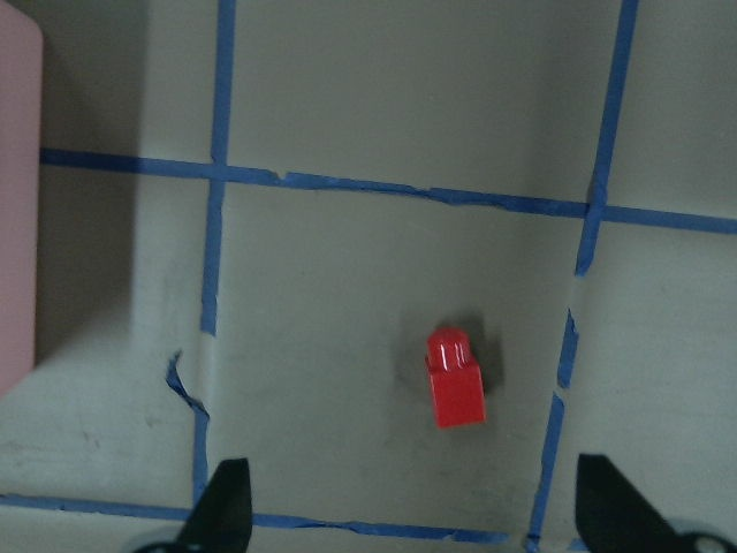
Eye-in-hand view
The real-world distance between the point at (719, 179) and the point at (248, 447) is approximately 13.9in.
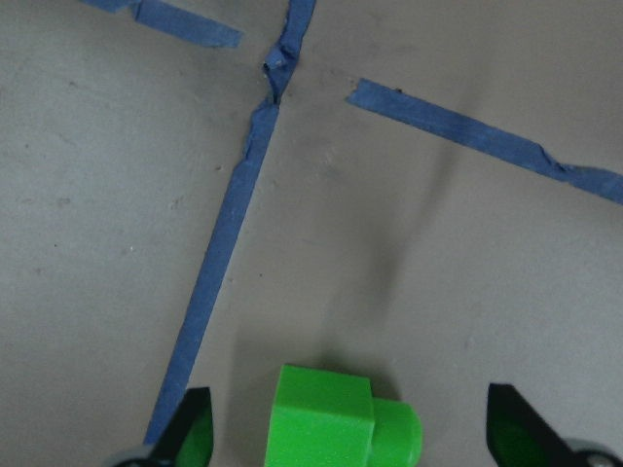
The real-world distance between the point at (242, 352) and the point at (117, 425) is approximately 2.7in.
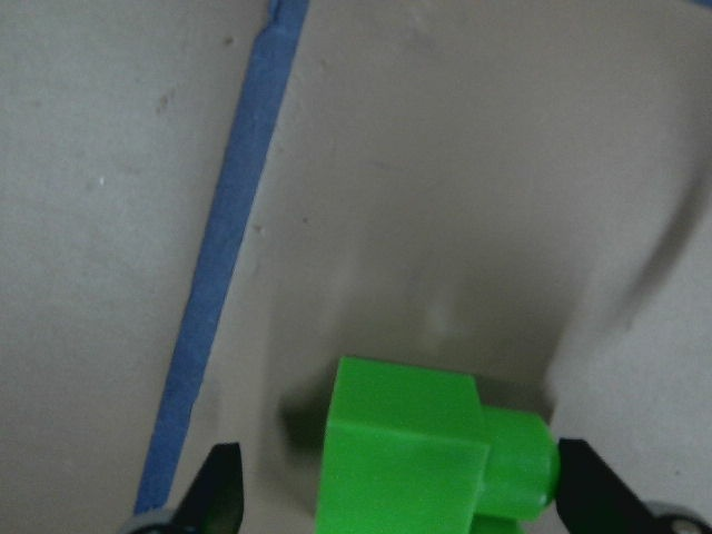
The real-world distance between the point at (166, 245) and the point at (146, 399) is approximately 2.0in.
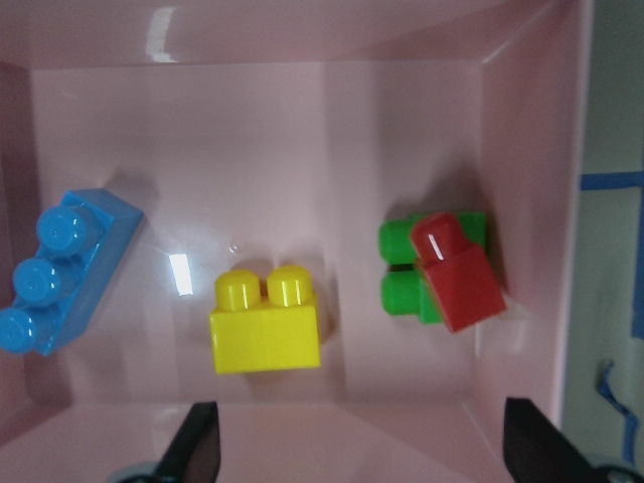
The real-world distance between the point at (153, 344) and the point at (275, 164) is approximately 5.6in.
